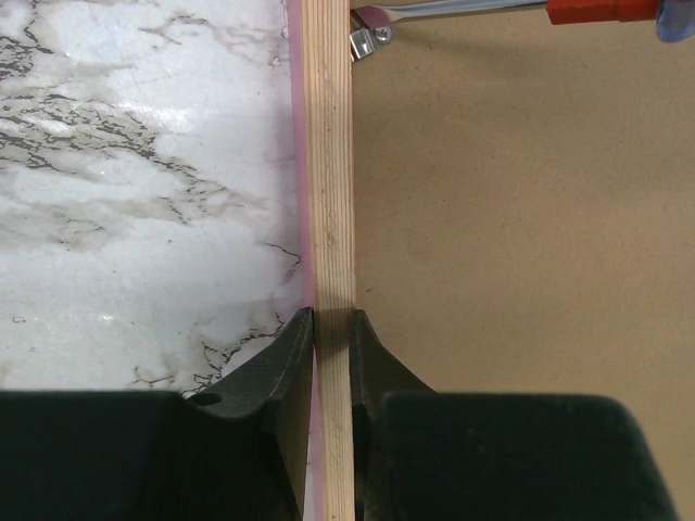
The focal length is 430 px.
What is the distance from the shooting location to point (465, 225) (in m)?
0.167

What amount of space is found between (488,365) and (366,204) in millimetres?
93

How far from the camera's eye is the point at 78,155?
0.130 metres

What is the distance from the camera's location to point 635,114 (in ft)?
0.577

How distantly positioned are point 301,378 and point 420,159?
0.301 ft

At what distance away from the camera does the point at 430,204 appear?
0.160 m

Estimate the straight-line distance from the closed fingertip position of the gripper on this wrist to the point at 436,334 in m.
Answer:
0.050

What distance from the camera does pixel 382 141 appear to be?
148 mm

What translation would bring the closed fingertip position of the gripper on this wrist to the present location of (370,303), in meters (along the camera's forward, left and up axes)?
(0.014, -0.014, 0.004)

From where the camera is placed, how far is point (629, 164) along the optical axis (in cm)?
18.2

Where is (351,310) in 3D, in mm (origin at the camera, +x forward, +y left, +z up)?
(148, 0, -16)

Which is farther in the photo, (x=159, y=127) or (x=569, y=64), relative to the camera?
(x=569, y=64)

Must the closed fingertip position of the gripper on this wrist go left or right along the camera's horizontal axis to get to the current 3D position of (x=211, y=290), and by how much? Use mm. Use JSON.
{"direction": "left", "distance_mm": 43}

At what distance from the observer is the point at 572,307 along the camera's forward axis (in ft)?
0.636

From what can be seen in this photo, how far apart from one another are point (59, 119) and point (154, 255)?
49 mm

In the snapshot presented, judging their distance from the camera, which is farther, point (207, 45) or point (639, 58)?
point (639, 58)

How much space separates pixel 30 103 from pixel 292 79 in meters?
0.077

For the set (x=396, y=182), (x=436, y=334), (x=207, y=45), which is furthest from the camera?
(x=436, y=334)

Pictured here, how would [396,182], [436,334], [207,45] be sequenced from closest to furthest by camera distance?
[207,45] < [396,182] < [436,334]

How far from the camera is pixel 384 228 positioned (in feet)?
0.515

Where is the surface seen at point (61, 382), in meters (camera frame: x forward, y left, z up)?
(0.145, 0.100, -0.040)

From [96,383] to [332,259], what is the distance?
0.095m

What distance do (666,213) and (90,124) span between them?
9.29 inches

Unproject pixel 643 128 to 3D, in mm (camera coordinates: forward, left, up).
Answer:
(179, -124, 58)

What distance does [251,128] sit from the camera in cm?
14.3

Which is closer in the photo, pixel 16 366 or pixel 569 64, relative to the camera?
pixel 16 366

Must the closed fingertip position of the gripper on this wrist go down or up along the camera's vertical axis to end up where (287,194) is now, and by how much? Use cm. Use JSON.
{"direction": "up", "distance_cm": 4.4}
